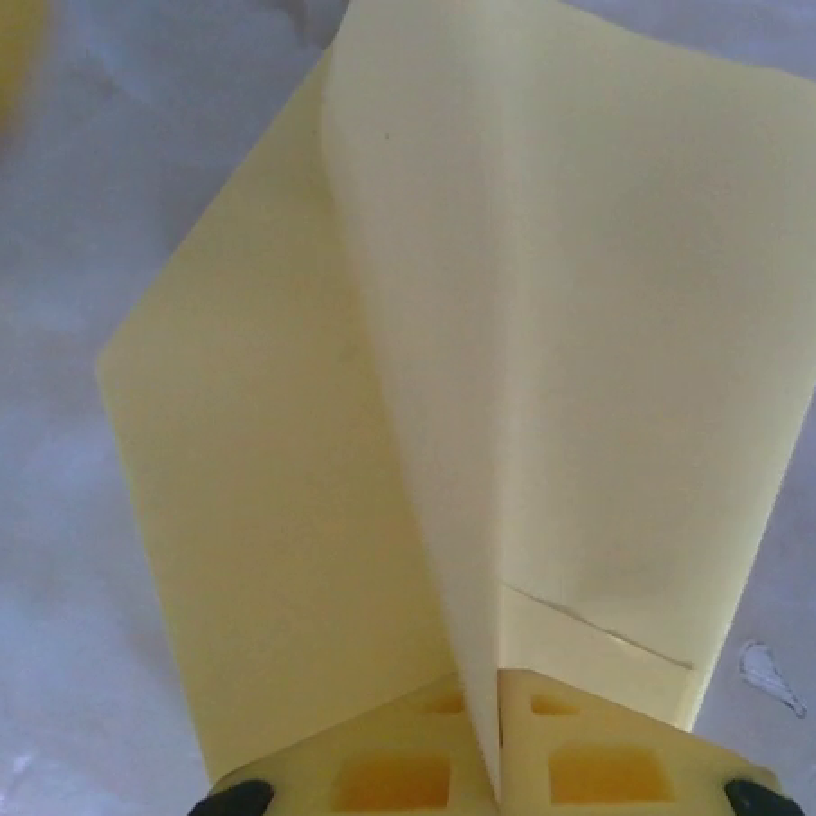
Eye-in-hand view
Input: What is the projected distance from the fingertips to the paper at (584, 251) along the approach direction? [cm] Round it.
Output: 5cm
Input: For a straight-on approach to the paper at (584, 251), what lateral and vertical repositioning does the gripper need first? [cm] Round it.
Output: right 2cm; up 5cm
